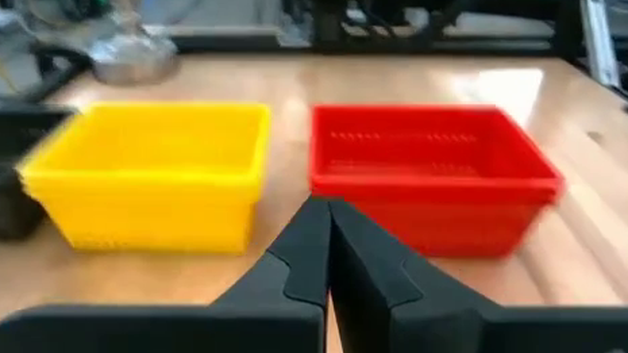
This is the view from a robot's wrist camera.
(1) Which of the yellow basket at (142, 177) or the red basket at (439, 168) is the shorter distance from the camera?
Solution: the yellow basket
